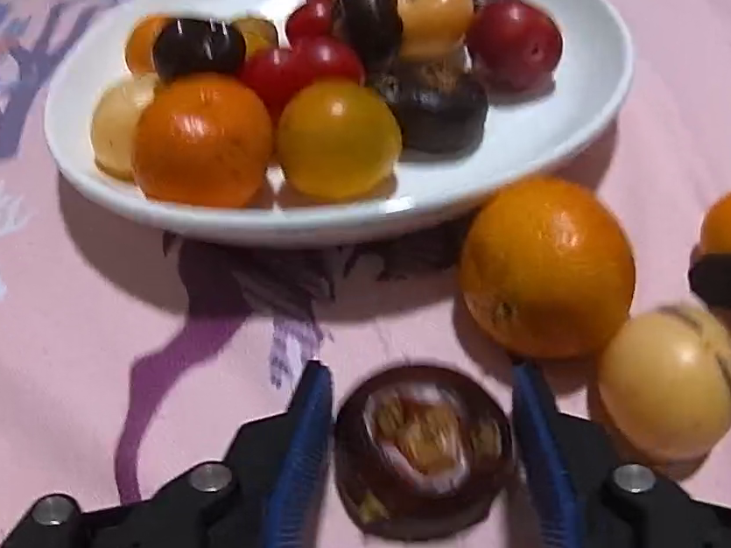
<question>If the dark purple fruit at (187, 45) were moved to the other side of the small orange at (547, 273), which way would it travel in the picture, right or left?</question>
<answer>right</answer>
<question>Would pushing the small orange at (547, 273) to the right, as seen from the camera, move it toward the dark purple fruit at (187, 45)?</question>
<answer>no</answer>
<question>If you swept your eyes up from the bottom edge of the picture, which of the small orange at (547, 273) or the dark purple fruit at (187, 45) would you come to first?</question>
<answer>the small orange</answer>
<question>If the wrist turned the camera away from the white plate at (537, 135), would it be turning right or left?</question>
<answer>left</answer>
